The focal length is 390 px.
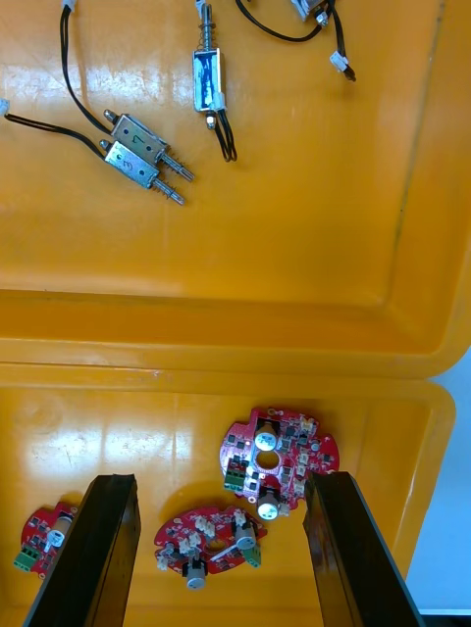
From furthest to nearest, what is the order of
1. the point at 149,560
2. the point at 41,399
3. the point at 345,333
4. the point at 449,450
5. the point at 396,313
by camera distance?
the point at 149,560
the point at 449,450
the point at 41,399
the point at 396,313
the point at 345,333

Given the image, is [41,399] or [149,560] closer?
[41,399]

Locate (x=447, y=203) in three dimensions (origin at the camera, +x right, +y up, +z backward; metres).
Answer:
(0.119, 0.054, -0.205)

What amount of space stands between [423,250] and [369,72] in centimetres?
10.8

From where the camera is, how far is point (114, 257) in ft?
0.831

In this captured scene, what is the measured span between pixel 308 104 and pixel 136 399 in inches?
9.02

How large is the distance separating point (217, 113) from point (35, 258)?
147 millimetres

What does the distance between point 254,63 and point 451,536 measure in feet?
1.354

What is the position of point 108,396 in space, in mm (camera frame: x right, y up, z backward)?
(-87, -68, -285)

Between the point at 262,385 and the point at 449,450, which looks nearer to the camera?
the point at 262,385

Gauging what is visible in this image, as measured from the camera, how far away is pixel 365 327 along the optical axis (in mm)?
239

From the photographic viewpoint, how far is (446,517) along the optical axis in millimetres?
334

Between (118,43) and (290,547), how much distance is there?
15.76 inches

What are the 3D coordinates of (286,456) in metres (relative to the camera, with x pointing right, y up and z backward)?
(0.046, -0.116, -0.293)

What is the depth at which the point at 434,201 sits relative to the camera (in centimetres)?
21.7

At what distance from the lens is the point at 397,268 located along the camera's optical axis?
0.835 feet

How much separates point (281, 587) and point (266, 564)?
0.034 metres

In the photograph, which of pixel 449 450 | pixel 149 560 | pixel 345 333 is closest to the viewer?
pixel 345 333

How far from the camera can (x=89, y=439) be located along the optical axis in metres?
0.296

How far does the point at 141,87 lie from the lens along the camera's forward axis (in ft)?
0.726

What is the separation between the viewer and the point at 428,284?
0.220 m

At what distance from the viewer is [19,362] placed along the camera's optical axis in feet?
0.675
